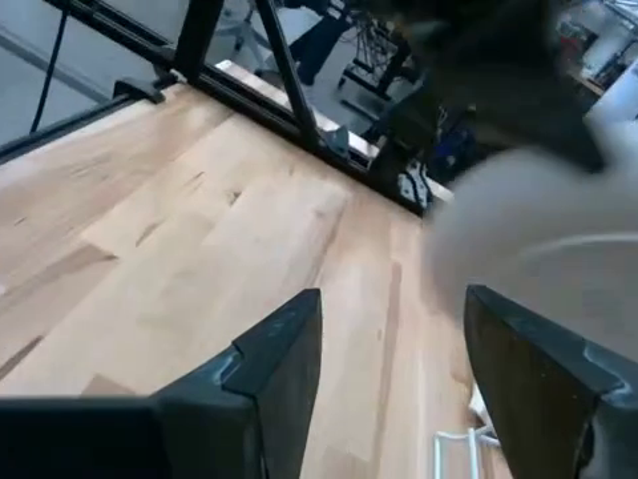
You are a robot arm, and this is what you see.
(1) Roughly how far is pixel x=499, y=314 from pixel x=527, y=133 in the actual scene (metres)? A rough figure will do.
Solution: Roughly 0.12 m.
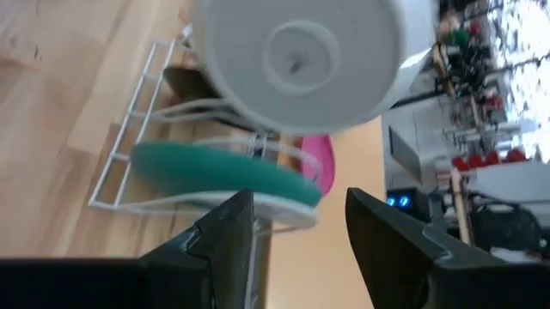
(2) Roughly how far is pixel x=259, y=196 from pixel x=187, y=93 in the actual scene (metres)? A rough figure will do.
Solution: Roughly 0.23 m.
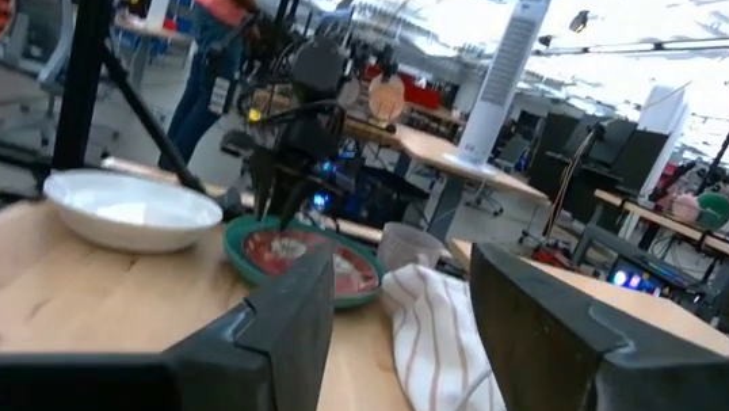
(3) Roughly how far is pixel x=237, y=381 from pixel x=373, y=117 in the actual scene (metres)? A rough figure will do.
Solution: Roughly 2.32 m.
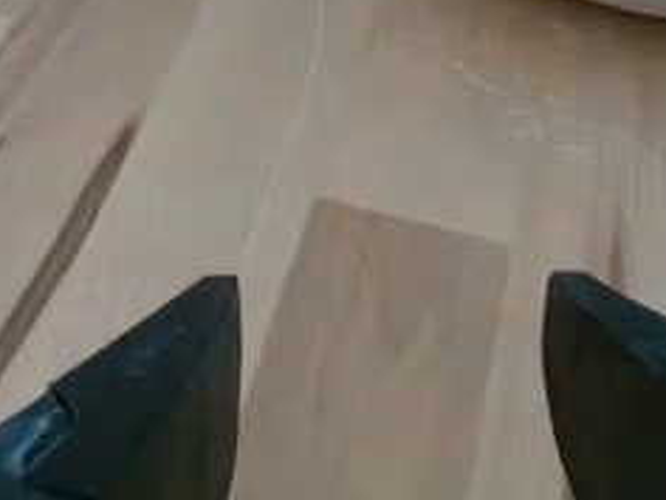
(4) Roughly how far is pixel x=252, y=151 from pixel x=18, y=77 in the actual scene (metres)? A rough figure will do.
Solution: Roughly 0.06 m.
